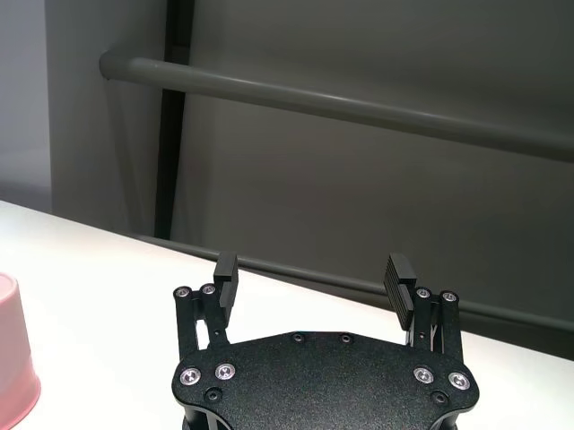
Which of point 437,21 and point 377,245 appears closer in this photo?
point 437,21

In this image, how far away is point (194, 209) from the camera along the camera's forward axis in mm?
959

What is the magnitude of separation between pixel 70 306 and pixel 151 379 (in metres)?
0.127

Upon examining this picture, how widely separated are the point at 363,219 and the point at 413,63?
0.383m

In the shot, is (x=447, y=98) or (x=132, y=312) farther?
(x=447, y=98)

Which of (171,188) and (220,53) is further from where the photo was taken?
(171,188)

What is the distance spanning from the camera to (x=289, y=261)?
0.966 m

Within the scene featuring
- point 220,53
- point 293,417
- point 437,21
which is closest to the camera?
point 293,417

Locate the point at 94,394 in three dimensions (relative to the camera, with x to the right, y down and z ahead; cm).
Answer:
(-13.8, 12.5, 24.8)

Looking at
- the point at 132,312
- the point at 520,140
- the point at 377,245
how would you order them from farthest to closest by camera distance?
the point at 377,245 → the point at 520,140 → the point at 132,312

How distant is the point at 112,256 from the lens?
441 mm

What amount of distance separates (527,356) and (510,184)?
1.903ft

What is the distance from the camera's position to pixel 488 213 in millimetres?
870

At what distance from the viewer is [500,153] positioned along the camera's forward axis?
2.705 feet

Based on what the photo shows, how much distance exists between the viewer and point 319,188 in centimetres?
89.4

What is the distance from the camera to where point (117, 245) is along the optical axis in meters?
0.470

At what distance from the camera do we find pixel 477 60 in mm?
773

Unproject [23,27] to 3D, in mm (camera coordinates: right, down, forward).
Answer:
(-386, -279, 510)

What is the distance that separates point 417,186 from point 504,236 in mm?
258

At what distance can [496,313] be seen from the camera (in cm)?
75.4

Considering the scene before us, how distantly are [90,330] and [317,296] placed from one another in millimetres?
245

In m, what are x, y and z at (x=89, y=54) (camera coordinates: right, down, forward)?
(-0.347, -0.286, 0.607)

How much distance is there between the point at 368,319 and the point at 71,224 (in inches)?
17.08
